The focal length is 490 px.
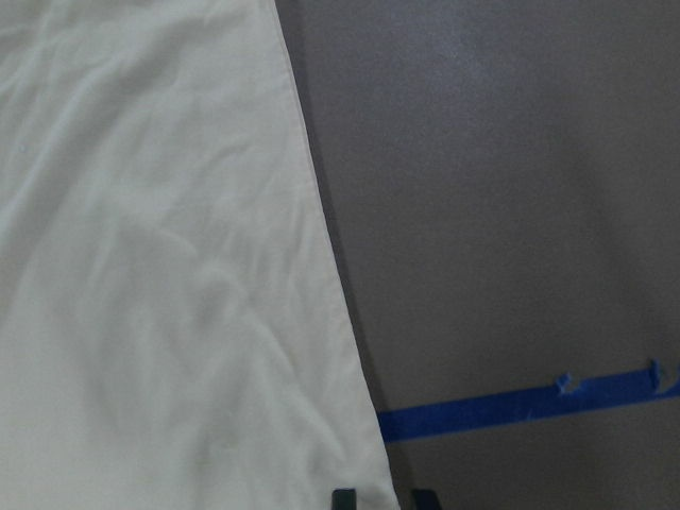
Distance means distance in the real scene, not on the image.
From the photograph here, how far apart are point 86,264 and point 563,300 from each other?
17.5 centimetres

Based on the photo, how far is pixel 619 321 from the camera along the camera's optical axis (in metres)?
0.167

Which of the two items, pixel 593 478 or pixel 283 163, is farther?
pixel 283 163

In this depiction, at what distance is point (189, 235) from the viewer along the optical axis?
0.185 m

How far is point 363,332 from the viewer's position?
0.571 ft

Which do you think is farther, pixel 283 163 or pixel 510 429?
pixel 283 163

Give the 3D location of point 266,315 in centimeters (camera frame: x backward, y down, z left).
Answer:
(-17.6, 2.2, 2.7)

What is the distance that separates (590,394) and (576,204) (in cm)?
6.6

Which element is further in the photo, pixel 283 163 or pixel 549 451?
pixel 283 163

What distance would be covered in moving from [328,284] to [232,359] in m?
0.043

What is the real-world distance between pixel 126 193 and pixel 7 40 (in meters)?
0.094

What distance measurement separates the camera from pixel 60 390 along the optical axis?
0.582 ft

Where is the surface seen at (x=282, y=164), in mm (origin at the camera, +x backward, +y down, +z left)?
(-189, -34, 23)

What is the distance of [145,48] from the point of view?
8.03 inches

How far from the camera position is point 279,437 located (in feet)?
0.544

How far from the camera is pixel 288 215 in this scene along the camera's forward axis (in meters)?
0.184

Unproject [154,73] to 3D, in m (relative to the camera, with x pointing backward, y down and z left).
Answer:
(-0.201, -0.074, 0.076)

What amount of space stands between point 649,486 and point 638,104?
133 mm

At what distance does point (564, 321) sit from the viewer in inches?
6.64

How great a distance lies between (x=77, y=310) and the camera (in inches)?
7.22

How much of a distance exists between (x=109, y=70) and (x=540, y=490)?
0.739 feet
